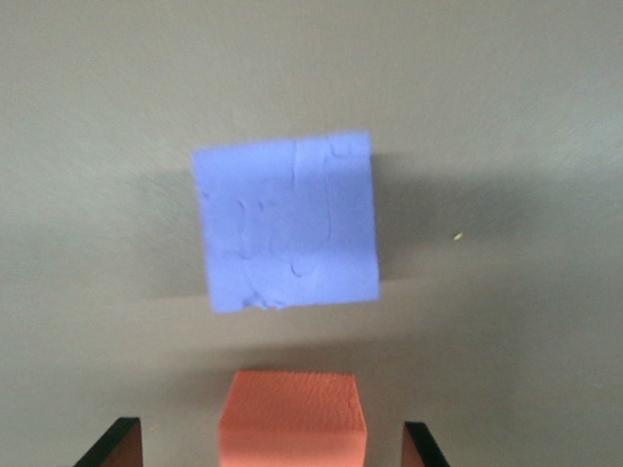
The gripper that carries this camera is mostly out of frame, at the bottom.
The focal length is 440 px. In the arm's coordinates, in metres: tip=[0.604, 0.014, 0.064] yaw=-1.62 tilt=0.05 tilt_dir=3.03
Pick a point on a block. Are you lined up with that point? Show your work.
Block: at (292, 434)
Spot straight below the gripper: (273, 436)
Error right in the picture: about 0.008 m
Error up in the picture: about 0.000 m
Picture right, in the arm's axes = (cos(yaw), sin(yaw)) = (cos(-1.62), sin(-1.62)) = (-0.049, -0.999)
Picture up, in the arm's axes = (-sin(yaw), cos(yaw)) = (0.999, -0.049)
Move = error right * picture right + error up * picture up = 0.008 * (-0.049, -0.999) + 0.000 * (0.999, -0.049) = (0.000, -0.008) m
Target = tip + move = (0.604, 0.014) + (0.000, -0.008) = (0.604, 0.006) m
Distance to move = sqrt(0.000^2 + (-0.008)^2) = 0.008 m
Lined up (within 0.02 m)? 0.008 < 0.02, so yes
